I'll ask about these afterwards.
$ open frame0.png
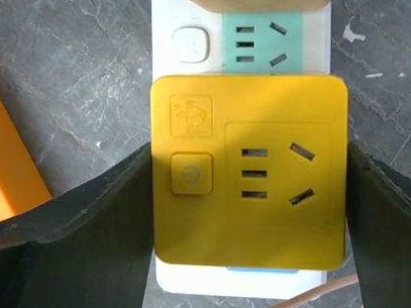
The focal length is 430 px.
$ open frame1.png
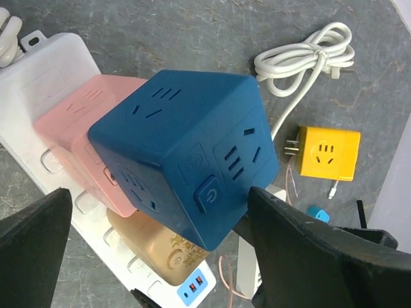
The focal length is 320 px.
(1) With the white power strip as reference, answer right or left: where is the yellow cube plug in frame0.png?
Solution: right
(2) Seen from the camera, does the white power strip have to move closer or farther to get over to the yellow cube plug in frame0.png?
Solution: closer
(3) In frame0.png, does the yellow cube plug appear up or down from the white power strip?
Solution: down
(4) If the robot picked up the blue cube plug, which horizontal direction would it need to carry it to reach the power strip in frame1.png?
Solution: left
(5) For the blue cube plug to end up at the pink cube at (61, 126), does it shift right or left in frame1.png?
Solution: left
